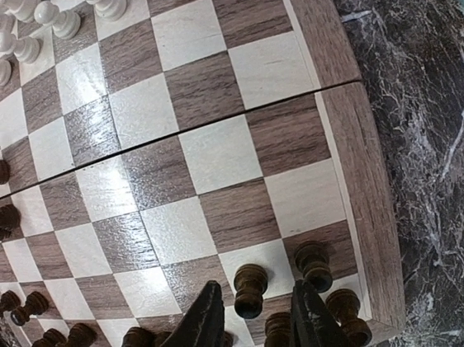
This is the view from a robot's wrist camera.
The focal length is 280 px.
Give the distance from the end effector fingertips to the dark pawn @ [250, 281]. -> 21 mm
